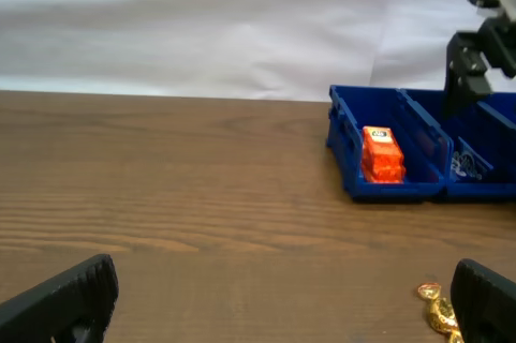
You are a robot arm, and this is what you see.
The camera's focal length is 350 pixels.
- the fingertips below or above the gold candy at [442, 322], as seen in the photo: above
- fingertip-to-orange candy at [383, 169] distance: 33 cm
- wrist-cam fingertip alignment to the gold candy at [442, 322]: right 12 cm, down 16 cm
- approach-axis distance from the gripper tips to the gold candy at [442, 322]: 12 cm
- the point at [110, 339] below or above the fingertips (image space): below
